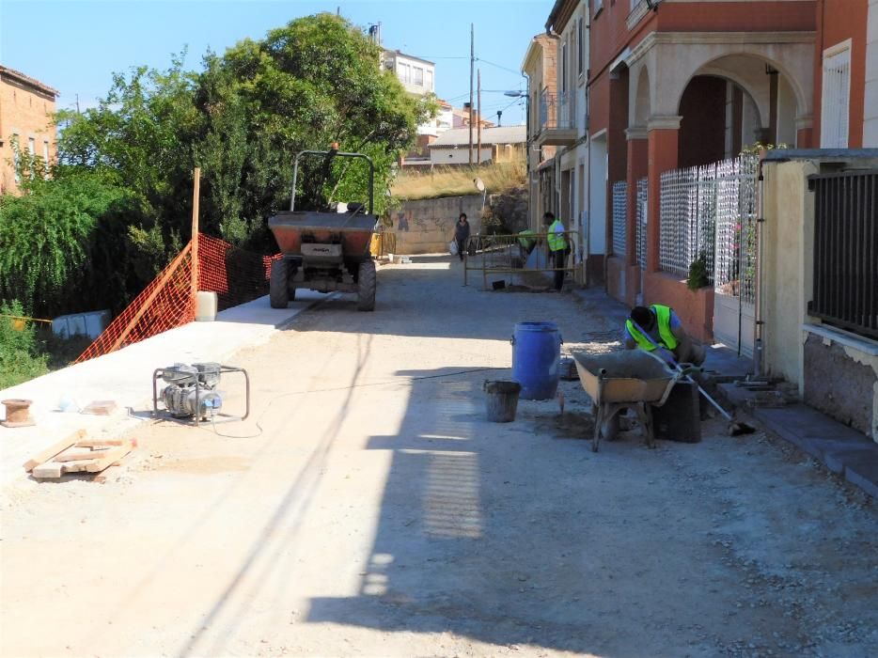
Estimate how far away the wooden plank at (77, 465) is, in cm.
715.2
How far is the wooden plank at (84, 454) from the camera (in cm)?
744.9
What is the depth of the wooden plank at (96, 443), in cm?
785.9
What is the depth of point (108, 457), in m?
7.38
